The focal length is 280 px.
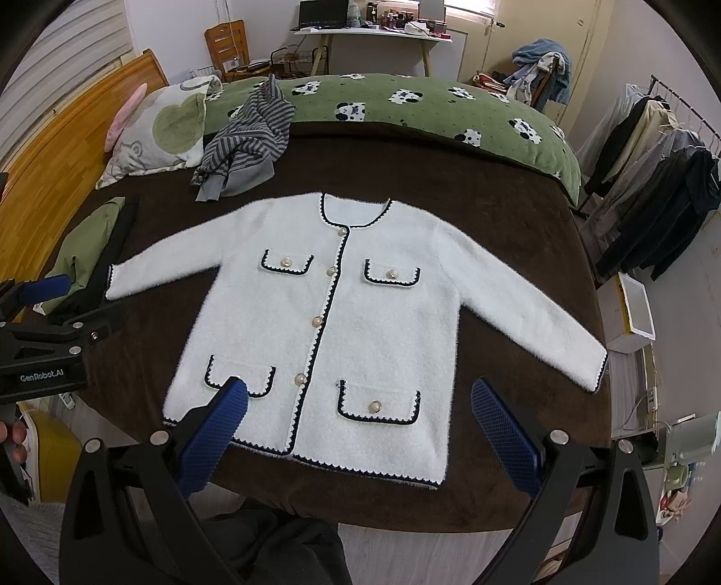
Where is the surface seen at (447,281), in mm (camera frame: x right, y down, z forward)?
(179, -37, 541)

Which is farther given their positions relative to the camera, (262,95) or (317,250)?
(262,95)

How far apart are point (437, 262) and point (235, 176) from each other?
0.570 meters

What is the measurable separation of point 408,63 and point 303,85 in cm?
143.4

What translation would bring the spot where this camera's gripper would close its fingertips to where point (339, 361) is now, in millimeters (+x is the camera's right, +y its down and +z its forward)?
(-33, 68, 329)

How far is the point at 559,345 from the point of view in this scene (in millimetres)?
471

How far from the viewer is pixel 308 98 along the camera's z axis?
2.430 ft

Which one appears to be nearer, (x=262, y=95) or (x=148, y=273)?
(x=148, y=273)

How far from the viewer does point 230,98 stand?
0.774 metres

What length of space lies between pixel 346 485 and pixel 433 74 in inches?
95.43

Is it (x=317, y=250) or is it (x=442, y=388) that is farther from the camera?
(x=317, y=250)

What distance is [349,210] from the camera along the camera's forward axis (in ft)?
2.097

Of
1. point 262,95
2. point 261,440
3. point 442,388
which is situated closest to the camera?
point 261,440

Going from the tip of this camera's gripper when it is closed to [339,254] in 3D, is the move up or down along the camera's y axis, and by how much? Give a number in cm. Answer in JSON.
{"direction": "up", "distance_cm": 13.1}

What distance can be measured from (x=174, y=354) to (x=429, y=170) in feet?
2.626

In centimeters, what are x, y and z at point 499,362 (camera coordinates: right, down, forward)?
(26.4, 11.8, 46.5)

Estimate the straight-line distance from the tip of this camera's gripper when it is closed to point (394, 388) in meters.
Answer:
0.327

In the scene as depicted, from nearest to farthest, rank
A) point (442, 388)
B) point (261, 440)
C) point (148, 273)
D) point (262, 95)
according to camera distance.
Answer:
point (261, 440) → point (442, 388) → point (148, 273) → point (262, 95)

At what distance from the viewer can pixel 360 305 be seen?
514mm

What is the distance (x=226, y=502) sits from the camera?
0.634 meters

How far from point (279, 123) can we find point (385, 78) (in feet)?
1.460

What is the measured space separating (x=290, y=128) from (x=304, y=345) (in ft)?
2.370

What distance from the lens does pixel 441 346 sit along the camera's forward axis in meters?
0.472

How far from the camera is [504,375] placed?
0.451 m

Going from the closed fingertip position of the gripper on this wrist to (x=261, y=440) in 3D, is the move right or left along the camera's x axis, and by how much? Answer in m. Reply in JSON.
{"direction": "left", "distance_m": 0.157}

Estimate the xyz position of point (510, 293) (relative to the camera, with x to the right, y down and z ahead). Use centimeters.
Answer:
(32.5, -1.2, 53.4)

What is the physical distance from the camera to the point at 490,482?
0.356 m
